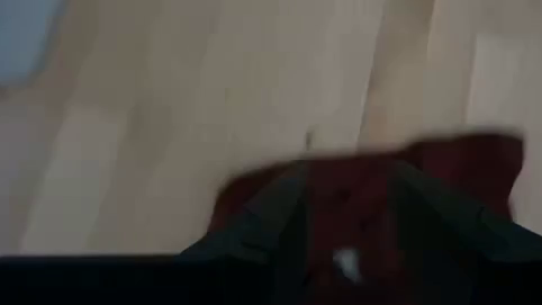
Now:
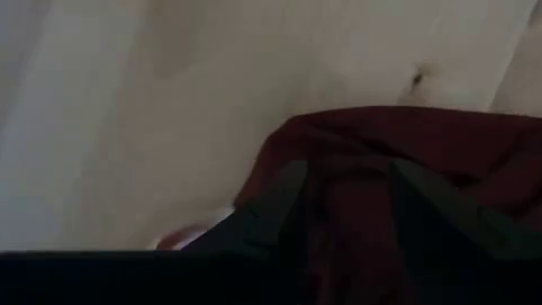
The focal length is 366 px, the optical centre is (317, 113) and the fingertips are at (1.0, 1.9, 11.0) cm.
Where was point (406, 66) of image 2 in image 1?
[300, 129]
